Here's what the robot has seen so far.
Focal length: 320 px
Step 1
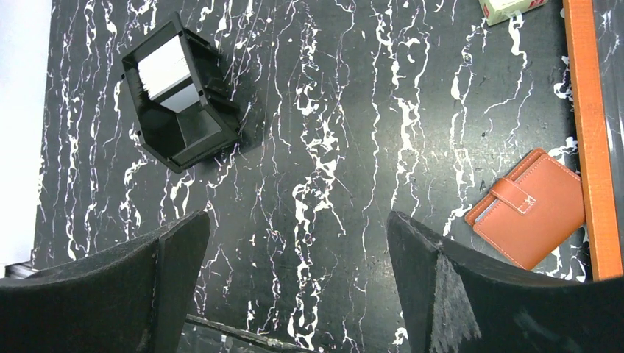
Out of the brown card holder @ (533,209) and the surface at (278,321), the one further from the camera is the surface at (278,321).
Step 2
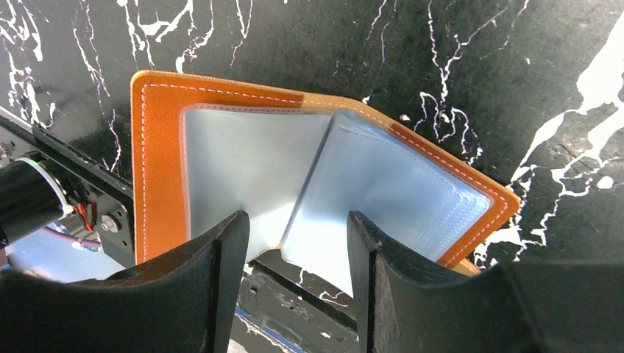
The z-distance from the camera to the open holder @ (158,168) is 12.1 centimeters.
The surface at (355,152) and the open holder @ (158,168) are 8.0 centimeters apart.
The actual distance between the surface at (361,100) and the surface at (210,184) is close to 7.3 centimeters.
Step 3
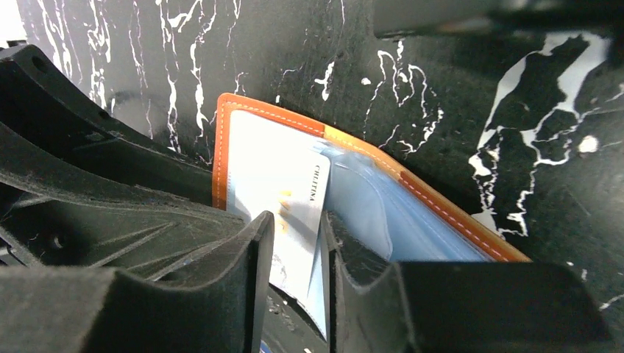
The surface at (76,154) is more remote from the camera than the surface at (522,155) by 5.6 centimeters.
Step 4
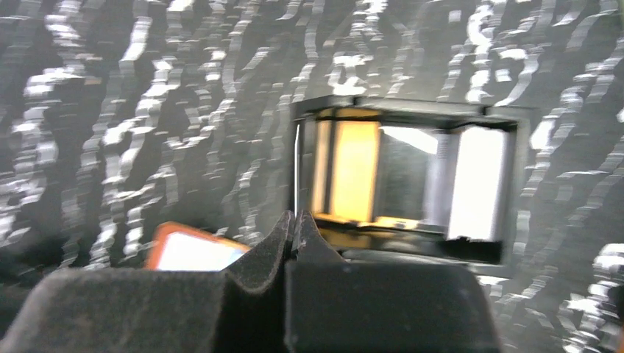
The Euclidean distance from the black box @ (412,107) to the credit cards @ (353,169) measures 8.2 centimeters.
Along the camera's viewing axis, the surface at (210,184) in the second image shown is 13.3 centimeters out.
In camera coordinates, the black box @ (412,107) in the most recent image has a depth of 22.4 centimeters.
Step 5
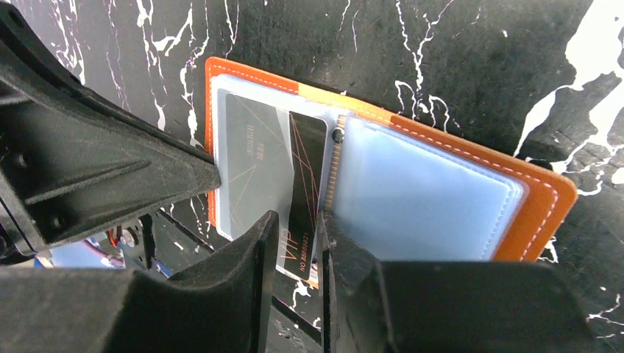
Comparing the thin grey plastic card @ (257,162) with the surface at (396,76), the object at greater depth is the thin grey plastic card @ (257,162).
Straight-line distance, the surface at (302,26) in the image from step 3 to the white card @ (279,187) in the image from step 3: 7.3 centimeters.
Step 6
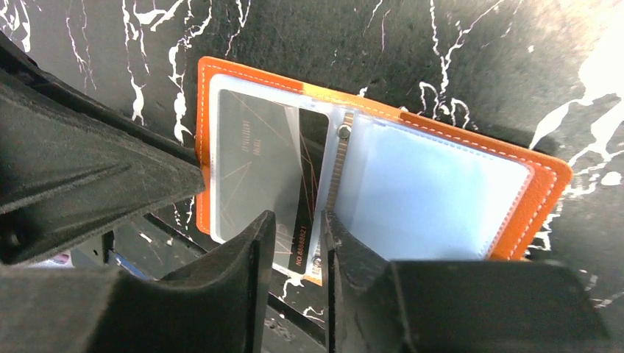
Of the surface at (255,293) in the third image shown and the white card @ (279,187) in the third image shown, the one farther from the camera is the white card @ (279,187) in the third image shown.
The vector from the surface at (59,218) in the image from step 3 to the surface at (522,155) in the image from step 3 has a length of 17.6 centimeters.
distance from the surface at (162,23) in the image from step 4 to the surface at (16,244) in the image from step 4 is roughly 31.4 centimeters
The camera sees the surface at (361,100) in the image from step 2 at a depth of 13.5 centimeters.
